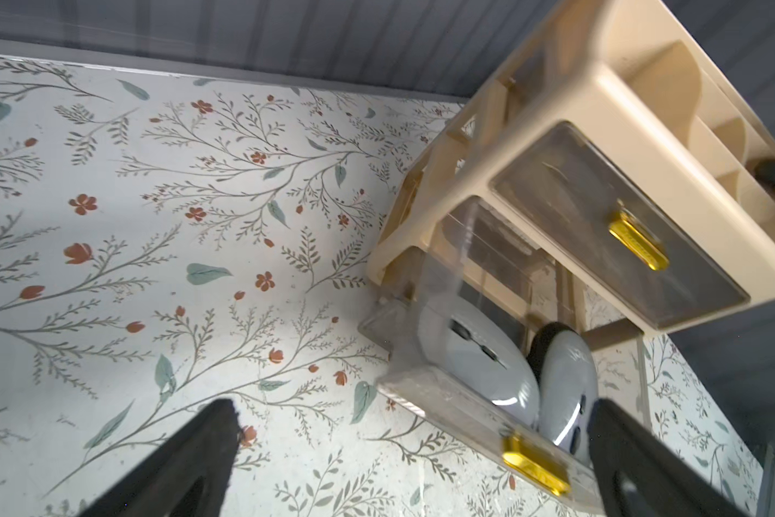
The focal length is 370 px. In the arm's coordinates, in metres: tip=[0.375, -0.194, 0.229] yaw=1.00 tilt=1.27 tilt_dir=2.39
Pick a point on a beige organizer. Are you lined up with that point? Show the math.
Beige organizer: pixel (609, 143)
Where the gripper would land if lowered vertically: (241, 508)
Gap right in the picture ≈ 0.096 m
Gap up in the picture ≈ 0.125 m
Picture right, in the arm's axes = (cos(yaw), sin(yaw)) = (cos(1.00), sin(1.00)) = (0.540, 0.841)
Picture up, in the arm's axes = (-sin(yaw), cos(yaw)) = (-0.841, 0.540)
Move = gap right × picture right + gap up × picture up = 0.096 × (0.540, 0.841) + 0.125 × (-0.841, 0.540) = (-0.053, 0.148) m
Target = tip + move = (0.375, -0.194) + (-0.053, 0.148) = (0.322, -0.046) m
Length of the move = √((-0.053)² + 0.148²) = 0.157 m
Lined up (within 0.02 m)? 0.157 ≥ 0.02, so no
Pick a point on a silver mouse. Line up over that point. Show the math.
Silver mouse: pixel (558, 378)
Where the gripper would land if lowered vertically: (241, 508)
Gap right in the picture ≈ 0.176 m
Gap up in the picture ≈ 0.067 m
Picture right, in the arm's axes = (cos(yaw), sin(yaw)) = (cos(1.00), sin(1.00)) = (0.540, 0.841)
Picture up, in the arm's axes = (-sin(yaw), cos(yaw)) = (-0.841, 0.540)
Move = gap right × picture right + gap up × picture up = 0.176 × (0.540, 0.841) + 0.067 × (-0.841, 0.540) = (0.039, 0.184) m
Target = tip + move = (0.375, -0.194) + (0.039, 0.184) = (0.414, -0.010) m
Length of the move = √(0.039² + 0.184²) = 0.188 m
Lined up to begin with (within 0.02 m)? 0.188 ≥ 0.02, so no
